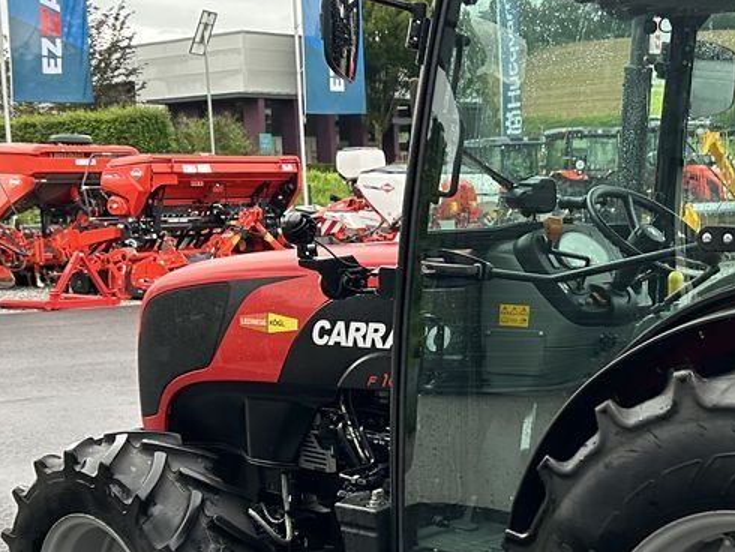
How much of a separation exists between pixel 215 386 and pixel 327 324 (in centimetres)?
51

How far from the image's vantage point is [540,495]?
267 centimetres

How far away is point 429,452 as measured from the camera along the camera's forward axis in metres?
3.16

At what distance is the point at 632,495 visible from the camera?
2.29 m

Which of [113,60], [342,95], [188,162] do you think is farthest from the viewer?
[113,60]

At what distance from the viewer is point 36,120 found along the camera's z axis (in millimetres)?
33650

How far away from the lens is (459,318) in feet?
10.1

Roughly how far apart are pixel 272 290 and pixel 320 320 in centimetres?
22

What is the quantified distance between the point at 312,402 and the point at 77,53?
68.5 ft

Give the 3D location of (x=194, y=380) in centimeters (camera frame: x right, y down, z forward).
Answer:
(-52, 32, 403)

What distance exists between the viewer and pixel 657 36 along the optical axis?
2735mm

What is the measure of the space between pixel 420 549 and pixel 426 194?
875mm

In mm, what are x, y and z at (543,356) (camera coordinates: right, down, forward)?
(406, 184, 2928)

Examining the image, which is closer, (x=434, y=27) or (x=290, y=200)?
(x=434, y=27)

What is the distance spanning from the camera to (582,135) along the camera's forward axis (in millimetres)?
2892

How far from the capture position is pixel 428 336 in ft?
10.3

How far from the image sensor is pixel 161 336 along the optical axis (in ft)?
13.6

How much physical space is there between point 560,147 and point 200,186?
585 inches

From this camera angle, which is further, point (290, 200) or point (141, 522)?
point (290, 200)

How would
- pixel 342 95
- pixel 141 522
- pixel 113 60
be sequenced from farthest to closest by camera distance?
pixel 113 60 → pixel 342 95 → pixel 141 522

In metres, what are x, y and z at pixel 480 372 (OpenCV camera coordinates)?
(0.27, 0.23, 3.05)

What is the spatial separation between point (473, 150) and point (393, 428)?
0.72 m

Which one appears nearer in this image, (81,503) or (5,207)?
(81,503)
